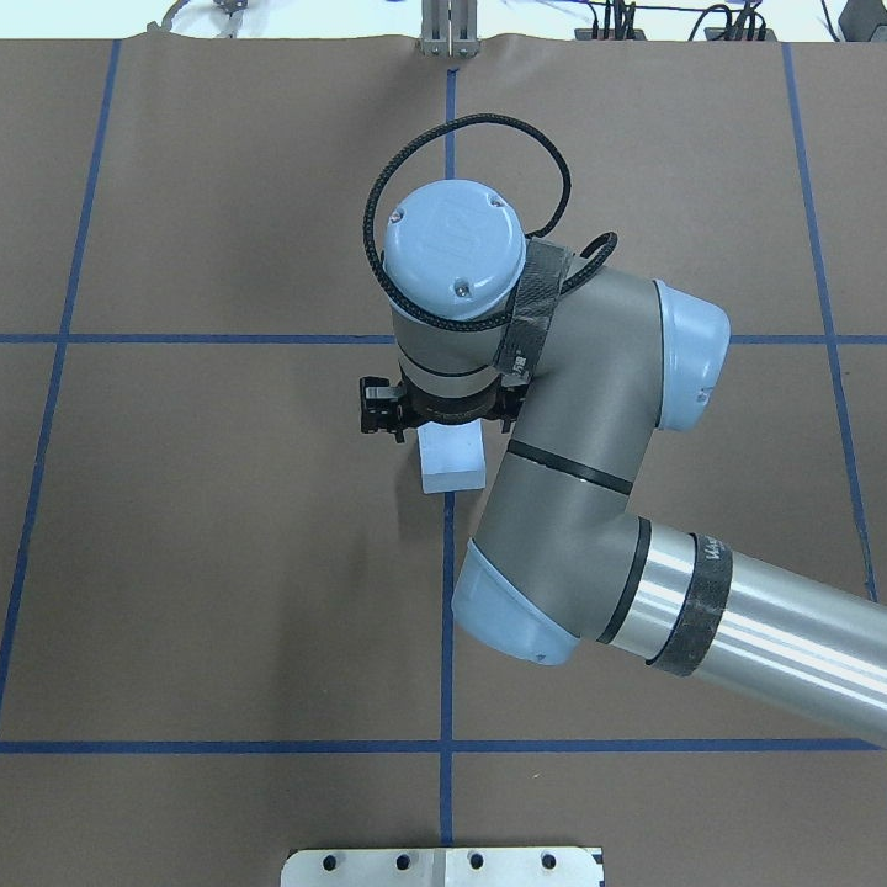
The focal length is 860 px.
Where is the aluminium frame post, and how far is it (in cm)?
(449, 27), 99.2 cm
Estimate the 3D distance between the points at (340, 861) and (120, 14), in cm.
112.1
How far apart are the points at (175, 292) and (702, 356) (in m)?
0.648
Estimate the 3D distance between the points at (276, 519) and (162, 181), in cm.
42.1
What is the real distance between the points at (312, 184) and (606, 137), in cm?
34.1
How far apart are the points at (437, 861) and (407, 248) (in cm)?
50.8
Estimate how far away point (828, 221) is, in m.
0.958
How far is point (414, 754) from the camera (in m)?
0.757
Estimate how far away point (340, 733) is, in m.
0.762
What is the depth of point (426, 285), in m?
0.442
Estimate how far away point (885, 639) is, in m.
0.460
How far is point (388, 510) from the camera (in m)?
0.832
